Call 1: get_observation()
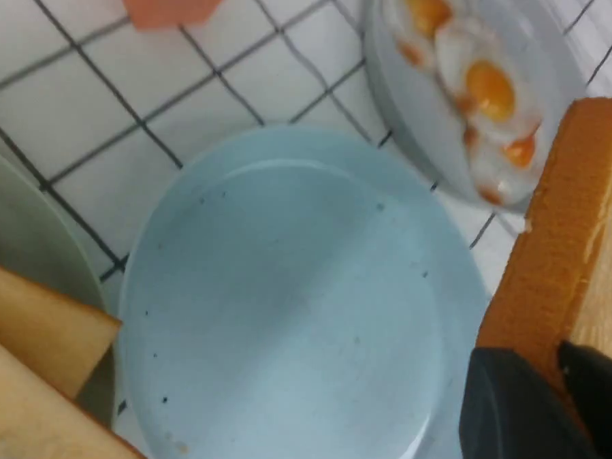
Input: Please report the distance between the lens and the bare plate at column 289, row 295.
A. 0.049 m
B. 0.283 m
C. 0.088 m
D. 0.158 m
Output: B. 0.283 m
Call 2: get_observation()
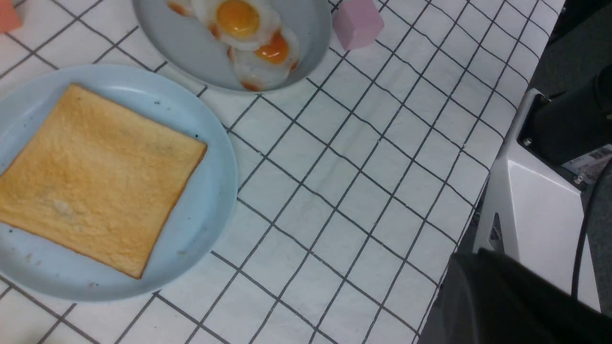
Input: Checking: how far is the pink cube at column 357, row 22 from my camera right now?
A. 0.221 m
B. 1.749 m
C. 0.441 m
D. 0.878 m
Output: C. 0.441 m
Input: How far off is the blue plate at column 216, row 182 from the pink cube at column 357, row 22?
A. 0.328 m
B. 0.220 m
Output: B. 0.220 m
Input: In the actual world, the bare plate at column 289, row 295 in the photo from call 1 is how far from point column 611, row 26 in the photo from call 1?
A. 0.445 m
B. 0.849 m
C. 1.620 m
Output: A. 0.445 m
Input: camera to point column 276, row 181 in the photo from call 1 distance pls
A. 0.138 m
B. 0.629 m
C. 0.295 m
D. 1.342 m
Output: C. 0.295 m
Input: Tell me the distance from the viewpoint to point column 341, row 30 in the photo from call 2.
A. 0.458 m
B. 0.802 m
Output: A. 0.458 m
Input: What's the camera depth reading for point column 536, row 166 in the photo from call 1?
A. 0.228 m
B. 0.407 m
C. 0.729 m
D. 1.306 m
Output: B. 0.407 m
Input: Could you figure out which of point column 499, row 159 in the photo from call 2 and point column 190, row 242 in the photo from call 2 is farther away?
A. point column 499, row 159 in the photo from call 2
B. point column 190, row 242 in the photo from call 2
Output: A. point column 499, row 159 in the photo from call 2
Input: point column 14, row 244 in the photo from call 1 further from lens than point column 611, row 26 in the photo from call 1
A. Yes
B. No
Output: B. No
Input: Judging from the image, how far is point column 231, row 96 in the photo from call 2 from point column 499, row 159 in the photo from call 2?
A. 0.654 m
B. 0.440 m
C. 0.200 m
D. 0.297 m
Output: D. 0.297 m
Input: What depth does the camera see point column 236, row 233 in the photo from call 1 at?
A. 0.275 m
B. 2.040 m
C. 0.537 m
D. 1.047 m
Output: A. 0.275 m
